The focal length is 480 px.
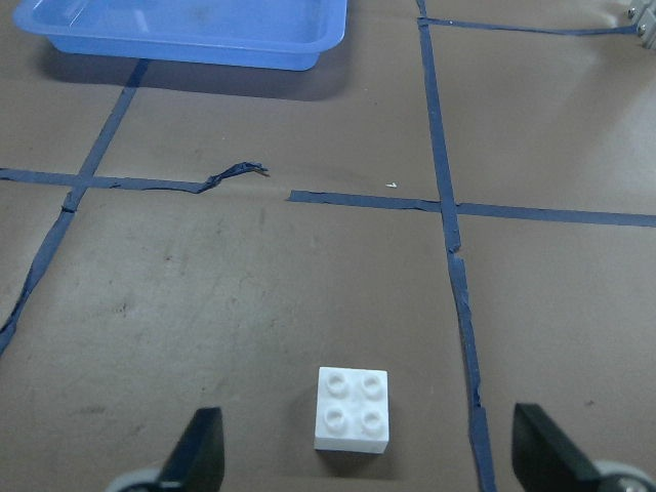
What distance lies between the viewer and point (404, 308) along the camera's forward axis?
0.27 metres

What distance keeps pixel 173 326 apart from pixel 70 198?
12.1cm

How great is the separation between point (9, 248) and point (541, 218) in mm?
330

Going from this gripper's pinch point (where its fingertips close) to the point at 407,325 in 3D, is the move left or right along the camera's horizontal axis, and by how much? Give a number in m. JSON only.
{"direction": "right", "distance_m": 0.031}

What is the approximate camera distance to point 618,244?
12.03 inches

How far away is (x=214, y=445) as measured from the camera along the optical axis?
0.447ft

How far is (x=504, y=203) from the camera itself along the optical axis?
0.32 metres

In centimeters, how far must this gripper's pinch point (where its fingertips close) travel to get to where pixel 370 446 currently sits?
5.6

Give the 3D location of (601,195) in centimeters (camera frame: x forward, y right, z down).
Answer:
(33.2, 18.9, -3.5)

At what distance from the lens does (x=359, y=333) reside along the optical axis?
0.26m

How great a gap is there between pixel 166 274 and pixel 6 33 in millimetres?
309

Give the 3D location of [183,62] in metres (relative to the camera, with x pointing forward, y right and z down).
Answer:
(0.399, -0.122, -0.154)

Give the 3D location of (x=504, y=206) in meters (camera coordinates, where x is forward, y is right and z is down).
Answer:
(0.320, 0.117, -0.027)

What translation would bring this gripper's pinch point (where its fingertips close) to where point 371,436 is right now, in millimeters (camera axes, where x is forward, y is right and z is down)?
(42, 6, 23)

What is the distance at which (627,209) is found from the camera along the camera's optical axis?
325mm

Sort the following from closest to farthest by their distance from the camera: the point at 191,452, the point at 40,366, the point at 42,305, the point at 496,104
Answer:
the point at 191,452, the point at 40,366, the point at 42,305, the point at 496,104

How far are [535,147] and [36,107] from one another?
37.6 centimetres

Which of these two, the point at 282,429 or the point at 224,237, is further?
the point at 224,237

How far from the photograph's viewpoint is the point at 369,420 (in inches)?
8.12

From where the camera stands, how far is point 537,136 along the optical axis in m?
0.37

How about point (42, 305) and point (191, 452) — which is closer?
point (191, 452)

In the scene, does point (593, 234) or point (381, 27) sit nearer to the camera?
point (593, 234)

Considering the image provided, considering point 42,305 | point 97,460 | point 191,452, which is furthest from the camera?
point 42,305

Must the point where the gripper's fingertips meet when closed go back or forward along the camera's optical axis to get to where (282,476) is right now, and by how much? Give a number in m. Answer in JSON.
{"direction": "forward", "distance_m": 0.052}

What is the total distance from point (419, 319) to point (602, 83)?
303 mm

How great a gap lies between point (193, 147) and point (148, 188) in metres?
0.05

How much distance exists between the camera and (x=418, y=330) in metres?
0.26
